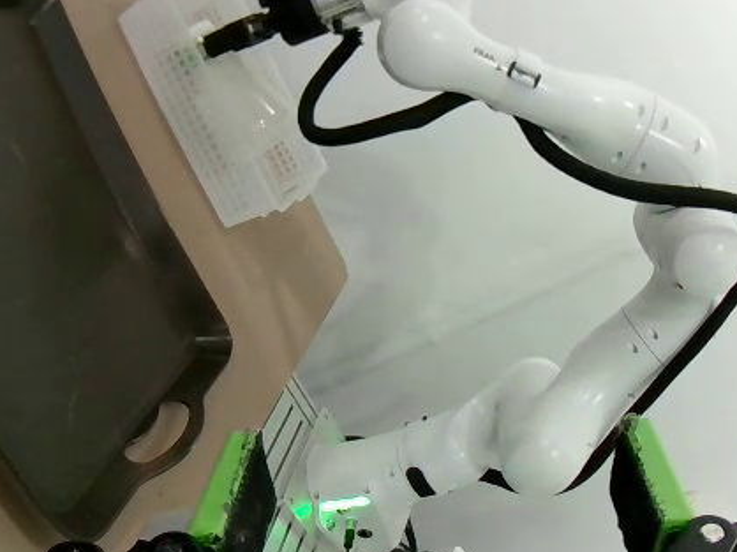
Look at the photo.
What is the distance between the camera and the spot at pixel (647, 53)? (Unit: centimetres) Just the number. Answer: 134.8
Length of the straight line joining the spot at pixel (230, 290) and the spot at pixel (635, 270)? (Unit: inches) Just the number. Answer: 50.0
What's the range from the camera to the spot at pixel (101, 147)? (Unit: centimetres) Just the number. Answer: 52.3
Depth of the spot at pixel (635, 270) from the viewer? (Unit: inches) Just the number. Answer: 63.1
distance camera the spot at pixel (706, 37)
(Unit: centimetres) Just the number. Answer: 131.3
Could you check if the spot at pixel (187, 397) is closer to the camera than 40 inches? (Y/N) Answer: Y
